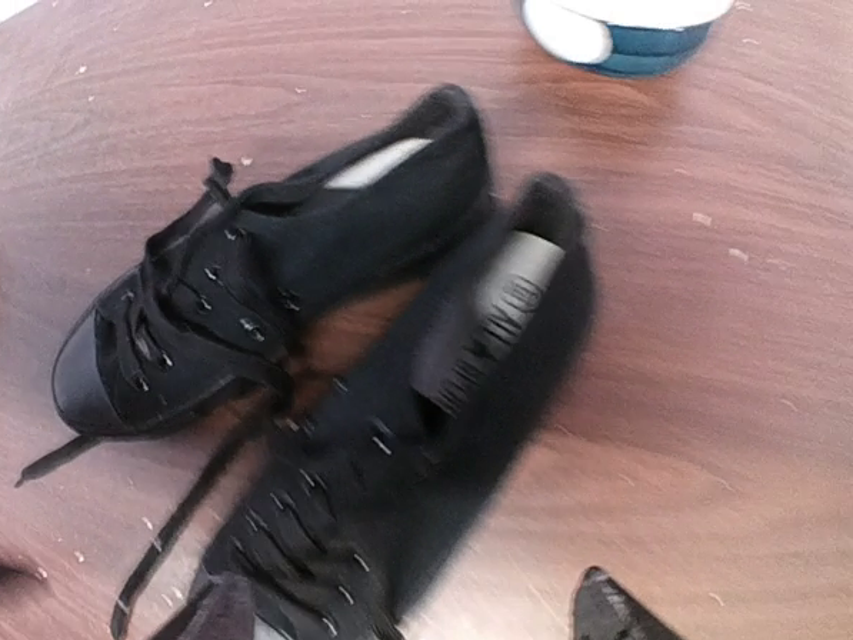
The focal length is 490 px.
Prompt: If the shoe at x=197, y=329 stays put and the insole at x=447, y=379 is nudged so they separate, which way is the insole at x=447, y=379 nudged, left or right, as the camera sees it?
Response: right

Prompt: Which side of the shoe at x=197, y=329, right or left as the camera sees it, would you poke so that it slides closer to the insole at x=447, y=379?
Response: left

